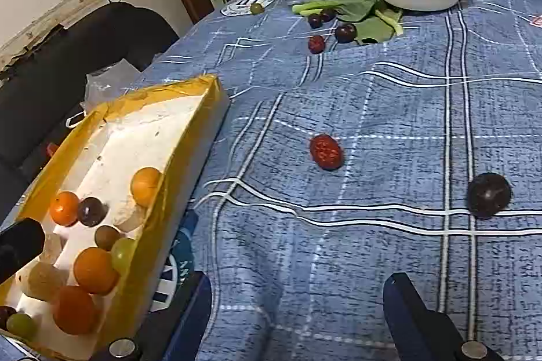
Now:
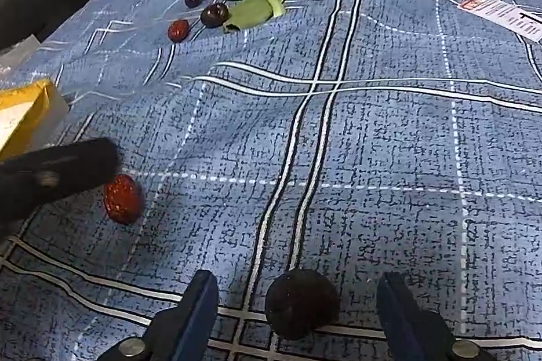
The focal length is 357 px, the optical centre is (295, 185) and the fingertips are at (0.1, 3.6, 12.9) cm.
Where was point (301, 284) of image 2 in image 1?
[491, 179]
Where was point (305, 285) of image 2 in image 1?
[494, 180]
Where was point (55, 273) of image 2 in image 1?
[278, 204]
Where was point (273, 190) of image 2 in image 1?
[444, 141]
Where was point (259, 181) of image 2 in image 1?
[431, 137]
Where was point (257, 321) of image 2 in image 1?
[458, 214]
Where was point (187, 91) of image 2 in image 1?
[359, 81]
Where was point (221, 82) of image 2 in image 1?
[383, 76]
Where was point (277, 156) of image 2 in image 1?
[439, 122]
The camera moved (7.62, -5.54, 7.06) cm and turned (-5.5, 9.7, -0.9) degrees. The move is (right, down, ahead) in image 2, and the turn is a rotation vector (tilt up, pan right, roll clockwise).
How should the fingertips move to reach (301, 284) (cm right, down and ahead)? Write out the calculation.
In image 1: (491, 179)
Lens distortion: large, but it mostly cancels out here
Corrected for the turn = (491, 179) rotated by (5.5, -9.7, 0.9) degrees = (420, 149)
Disparity in y = 149 - 284 = -135 px
Pixels from centre = 149 - 185 = -36 px
Depth = (focal length * move down - pixels from centre * move ahead) / disparity = (357 * (-5.54) - (-36) * 7.06) / (-135) = (-1977.78 - (-254.16)) / (-135) = -1723.62 / (-135) = 12.8 cm
Right of the camera = (x - centre x) * depth / focal length = (301 - 295) * 12.8 / 357 = 0.2 cm
Down from the camera = (y - centre y) * depth / focal length = (284 - 185) * 12.8 / 357 = 3.5 cm
From the fingertips = (right, down, depth) - fingertips = (0.2, 3.5, 12.8) - (0.1, 3.6, 12.9) = (0.1, -0.1, -0.1) cm
Would closing now pinch that exact spot? yes
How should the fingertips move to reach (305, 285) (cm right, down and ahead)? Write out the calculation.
In image 1: (494, 180)
Lens distortion: large, but it mostly cancels out here
Corrected for the turn = (494, 180) rotated by (5.5, -9.7, 0.9) degrees = (422, 150)
Disparity in y = 150 - 285 = -135 px
Pixels from centre = 150 - 185 = -35 px
Depth = (focal length * move down - pixels from centre * move ahead) / disparity = (357 * (-5.54) - (-35) * 7.06) / (-135) = (-1977.78 - (-247.1)) / (-135) = -1730.68 / (-135) = 12.8 cm
Right of the camera = (x - centre x) * depth / focal length = (305 - 295) * 12.8 / 357 = 0.4 cm
Down from the camera = (y - centre y) * depth / focal length = (285 - 185) * 12.8 / 357 = 3.6 cm
From the fingertips = (right, down, depth) - fingertips = (0.4, 3.6, 12.8) - (0.1, 3.6, 12.9) = (0.3, 0.0, -0.1) cm
Would closing now pinch that exact spot? yes
